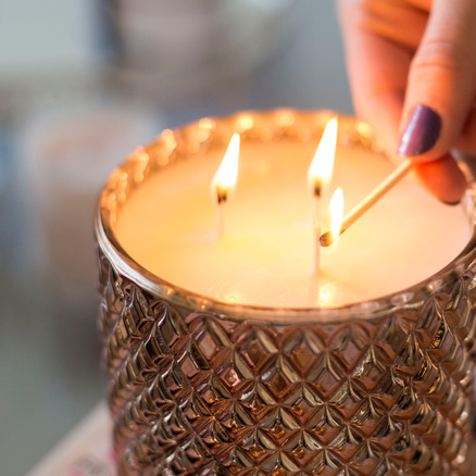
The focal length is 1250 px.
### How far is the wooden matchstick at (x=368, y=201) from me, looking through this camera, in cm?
33.7 cm.

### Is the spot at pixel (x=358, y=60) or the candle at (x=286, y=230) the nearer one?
The candle at (x=286, y=230).

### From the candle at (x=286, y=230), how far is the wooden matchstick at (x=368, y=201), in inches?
1.4 in.

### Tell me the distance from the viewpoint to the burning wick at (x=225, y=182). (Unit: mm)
349 mm.

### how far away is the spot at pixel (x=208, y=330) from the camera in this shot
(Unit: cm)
30.0 cm.

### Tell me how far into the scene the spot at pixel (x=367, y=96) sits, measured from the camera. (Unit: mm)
408 mm.

